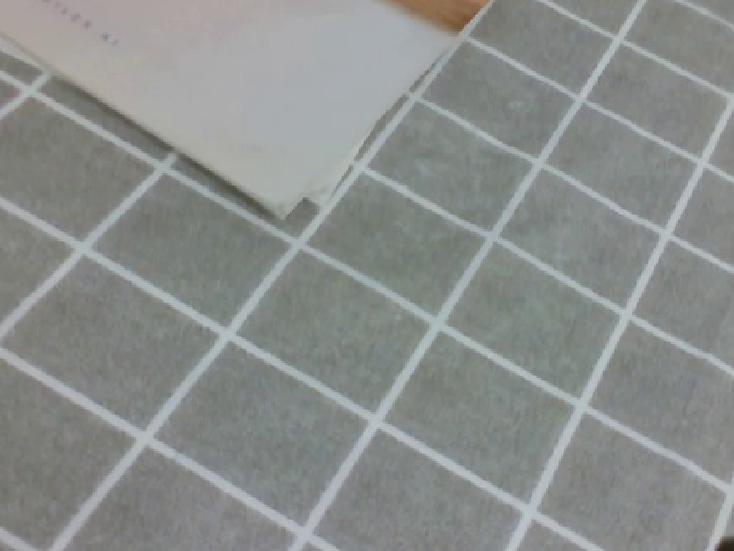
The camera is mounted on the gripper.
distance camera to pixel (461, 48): 0.375 metres
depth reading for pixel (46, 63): 0.330 metres
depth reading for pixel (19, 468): 0.255 metres
